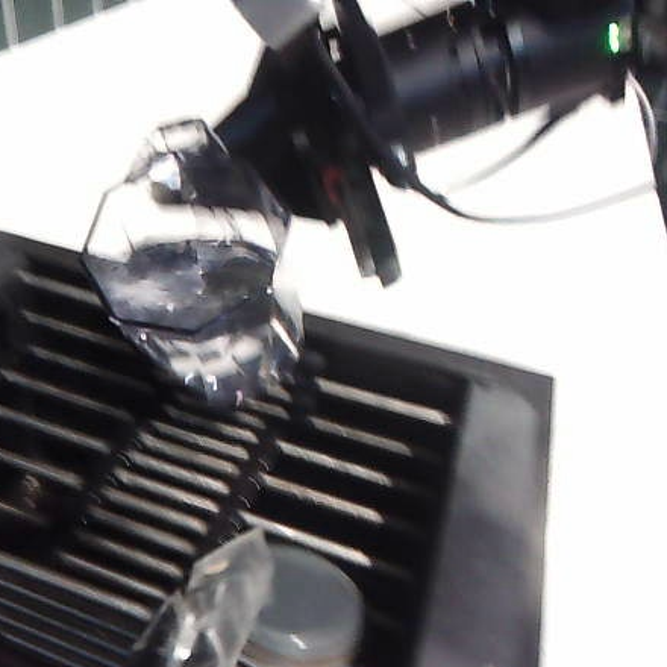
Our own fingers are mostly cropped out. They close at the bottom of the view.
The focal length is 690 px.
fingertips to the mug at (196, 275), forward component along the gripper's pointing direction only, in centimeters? 18.2
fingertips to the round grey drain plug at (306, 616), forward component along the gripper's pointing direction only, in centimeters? 16.4
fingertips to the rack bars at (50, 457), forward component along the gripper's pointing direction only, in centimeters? 28.5
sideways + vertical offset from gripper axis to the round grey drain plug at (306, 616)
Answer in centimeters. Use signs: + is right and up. [3.7, -18.3]
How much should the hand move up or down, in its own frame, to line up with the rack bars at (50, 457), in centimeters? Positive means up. -18.0
